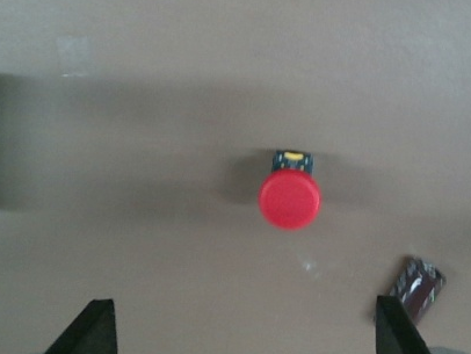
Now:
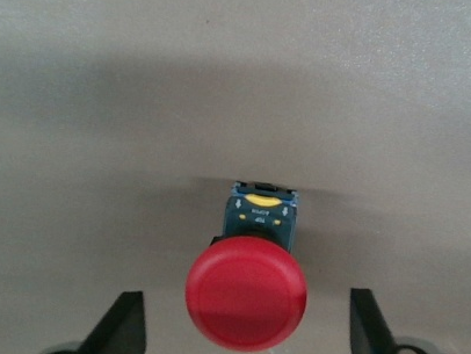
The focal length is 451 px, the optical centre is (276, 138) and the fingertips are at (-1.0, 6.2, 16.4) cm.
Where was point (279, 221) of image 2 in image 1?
[303, 166]
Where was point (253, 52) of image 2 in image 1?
[283, 72]
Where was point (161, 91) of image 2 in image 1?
[230, 98]
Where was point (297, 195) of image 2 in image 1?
[314, 155]
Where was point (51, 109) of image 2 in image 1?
[163, 112]
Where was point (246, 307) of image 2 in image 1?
[289, 205]
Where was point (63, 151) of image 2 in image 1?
[171, 137]
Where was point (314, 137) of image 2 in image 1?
[322, 121]
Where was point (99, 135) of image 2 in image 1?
[193, 126]
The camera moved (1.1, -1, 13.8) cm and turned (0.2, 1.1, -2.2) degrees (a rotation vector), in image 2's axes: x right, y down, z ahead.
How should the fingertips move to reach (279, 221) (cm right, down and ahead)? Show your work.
In image 1: (303, 166)
Lens distortion: small
Without the rotation = (303, 166) rotated by (-0.2, -1.1, 2.2) degrees = (293, 168)
Parallax in y = 168 - 221 = -53 px
Pixels from centre = 168 - 138 = 30 px
Depth = (focal length × move down - pixels from centre × move ahead) / parallax = (451 × (-1) - 30 × 13.8) / (-53) = (-451 - 414) / (-53) = -865 / (-53) = 16.3 cm
Right of the camera = (x - centre x) × depth / focal length = (279 - 276) × 16.3 / 451 = 0.1 cm
Down from the camera = (y - centre y) × depth / focal length = (221 - 138) × 16.3 / 451 = 3.0 cm
From the fingertips = (right, down, depth) - fingertips = (0.1, 3.0, 16.3) - (-1.0, 6.2, 16.4) = (1.1, -3.2, -0.1) cm
Would closing now pinch that exact spot? no
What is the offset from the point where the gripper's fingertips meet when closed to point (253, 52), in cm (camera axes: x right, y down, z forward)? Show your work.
In image 1: (283, 72)
Lens distortion: small
Without the rotation = (283, 72) rotated by (-0.2, -1.1, 2.2) degrees = (277, 74)
Parallax in x = 277 - 253 = 24 px
Pixels from centre = 277 - 276 = 1 px
Depth = (focal length × move right - pixels from centre × move ahead) / parallax = (451 × 1.1 - 1 × 13.8) / 24 = (496.1 - 13.8) / 24 = 482.3 / 24 = 20.1 cm
Right of the camera = (x - centre x) × depth / focal length = (253 - 276) × 20.1 / 451 = -1.0 cm
Down from the camera = (y - centre y) × depth / focal length = (52 - 138) × 20.1 / 451 = -3.8 cm
From the fingertips = (right, down, depth) - fingertips = (-1.0, -3.8, 20.1) - (-1.0, 6.2, 16.4) = (0.0, -10.0, 3.7) cm
Would closing now pinch that exact spot? no
